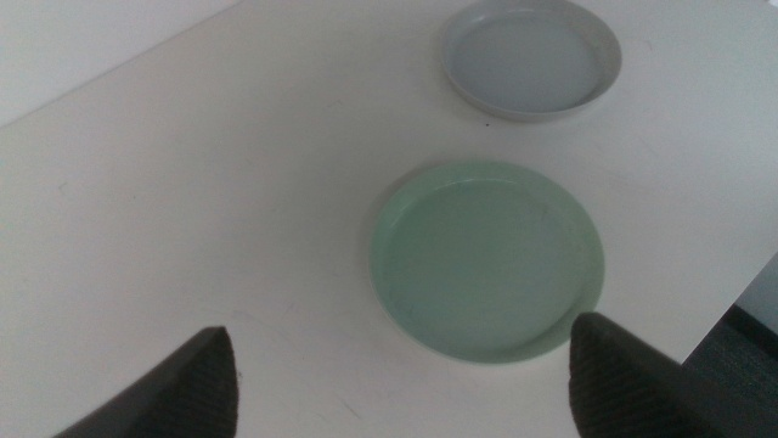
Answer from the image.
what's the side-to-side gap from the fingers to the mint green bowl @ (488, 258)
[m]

right by 0.083

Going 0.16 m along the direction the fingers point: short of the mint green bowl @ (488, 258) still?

Yes.

